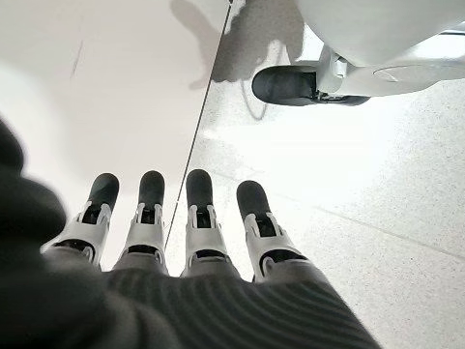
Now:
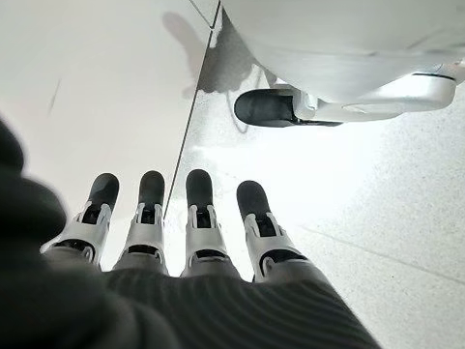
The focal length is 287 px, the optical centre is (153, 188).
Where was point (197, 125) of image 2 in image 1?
[213, 105]
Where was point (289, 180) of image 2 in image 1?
[307, 160]
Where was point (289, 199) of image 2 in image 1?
[307, 180]
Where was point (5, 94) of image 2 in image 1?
[27, 64]
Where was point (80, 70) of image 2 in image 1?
[99, 42]
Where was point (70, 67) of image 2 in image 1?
[89, 38]
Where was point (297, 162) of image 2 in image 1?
[316, 142]
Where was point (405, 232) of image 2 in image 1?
[427, 214]
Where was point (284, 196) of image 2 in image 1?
[302, 177]
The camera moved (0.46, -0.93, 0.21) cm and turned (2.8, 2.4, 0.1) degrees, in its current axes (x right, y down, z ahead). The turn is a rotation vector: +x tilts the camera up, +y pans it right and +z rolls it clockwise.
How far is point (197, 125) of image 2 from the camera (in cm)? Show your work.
Same point in image 1: (213, 105)
Lens distortion: small
Corrected for the turn = (213, 105) rotated by (-2.8, -2.4, -0.1) degrees = (200, 120)
Shift in y = 120 − 125 = -5 px, too small to triangulate
Depth by eye ≈ 55.0 cm
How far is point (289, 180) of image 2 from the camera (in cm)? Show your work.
Same point in image 1: (307, 160)
Lens distortion: small
Corrected for the turn = (307, 160) rotated by (-2.8, -2.4, -0.1) degrees = (291, 174)
Shift in y = 174 − 180 = -6 px, too small to triangulate
Depth by eye ≈ 52.1 cm
